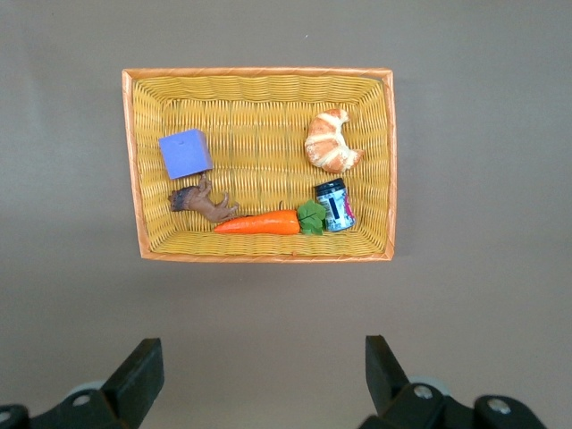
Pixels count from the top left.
Suppose the picture is spun 180°: on which side of the purple cube at pixel (185, 153) does the small dark-lidded jar at pixel (335, 204) land, left or right? left
Would cropping away the right half of the photo leave the purple cube at pixel (185, 153) in it? yes
If paint floods the photo upward from the bottom, does the purple cube at pixel (185, 153) stay clear of it longer than the orange carrot at pixel (262, 222)? yes
